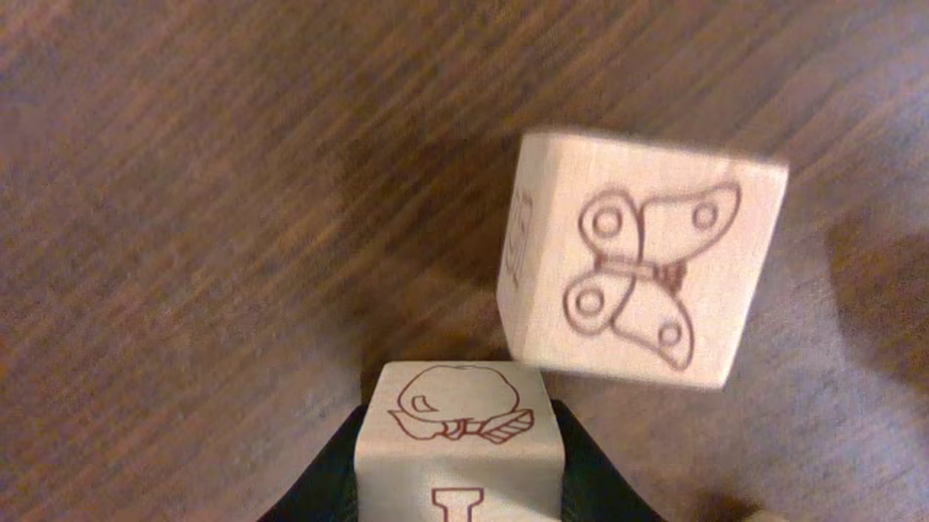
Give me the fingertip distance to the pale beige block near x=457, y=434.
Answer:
2.5 centimetres
